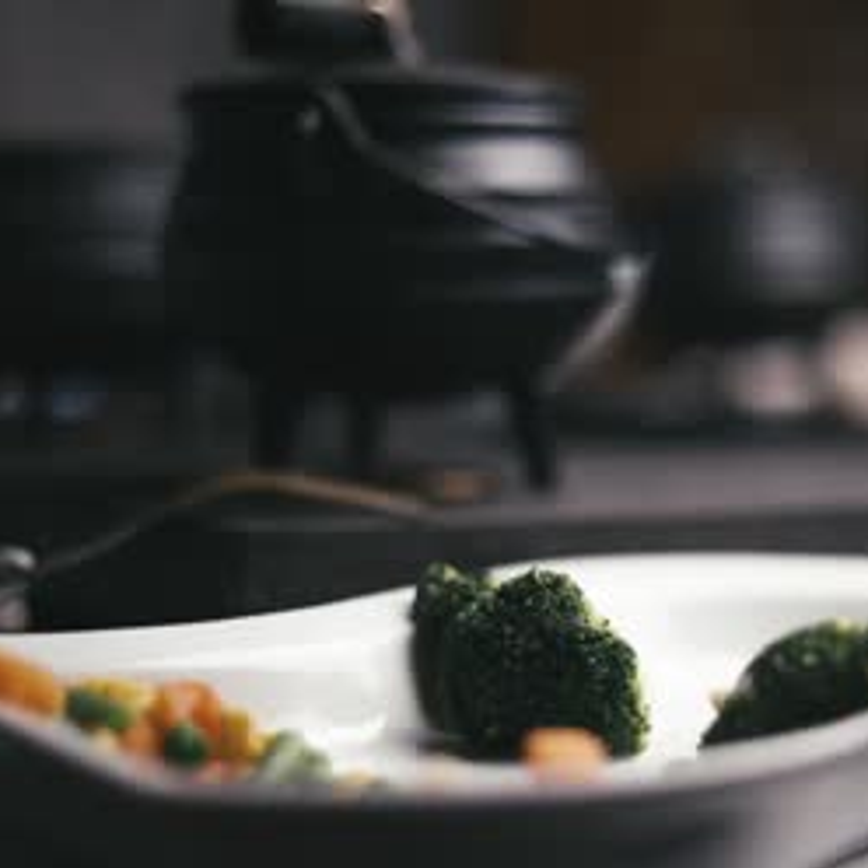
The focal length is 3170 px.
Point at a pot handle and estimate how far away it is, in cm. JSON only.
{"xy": [425, 176], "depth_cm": 153.1}
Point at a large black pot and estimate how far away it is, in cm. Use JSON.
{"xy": [390, 236], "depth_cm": 153.5}
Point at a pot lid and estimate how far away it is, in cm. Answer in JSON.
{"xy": [390, 85], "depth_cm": 154.0}
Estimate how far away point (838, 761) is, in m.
0.951
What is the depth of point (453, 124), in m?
1.548
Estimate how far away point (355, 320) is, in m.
1.543
